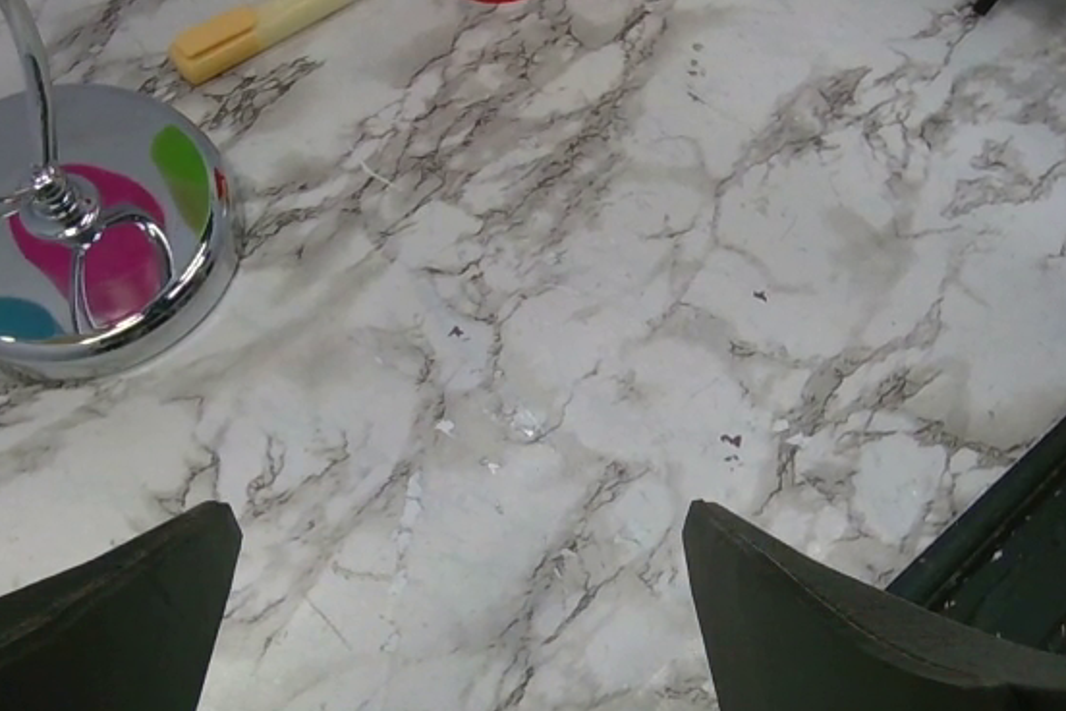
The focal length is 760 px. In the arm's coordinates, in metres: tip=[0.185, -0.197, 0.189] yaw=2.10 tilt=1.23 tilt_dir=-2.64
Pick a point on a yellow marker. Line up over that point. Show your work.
Yellow marker: at (211, 47)
Where the gripper would land: (438, 617)
Offset right in the image ≈ -0.123 m
Offset up in the image ≈ 0.273 m
Image right, in the arm's axes = (cos(yaw), sin(yaw)) = (cos(2.10), sin(2.10)) = (-0.505, 0.863)
Image up, in the arm's axes = (-sin(yaw), cos(yaw)) = (-0.863, -0.505)
Move = offset right × image right + offset up × image up = -0.123 × (-0.505, 0.863) + 0.273 × (-0.863, -0.505) = (-0.173, -0.244) m
New position = tip + move = (0.185, -0.197) + (-0.173, -0.244) = (0.012, -0.441) m
Distance to move = √((-0.173)² + (-0.244)²) = 0.299 m
Already lined up (within 0.02 m)? 0.299 ≥ 0.02, so no
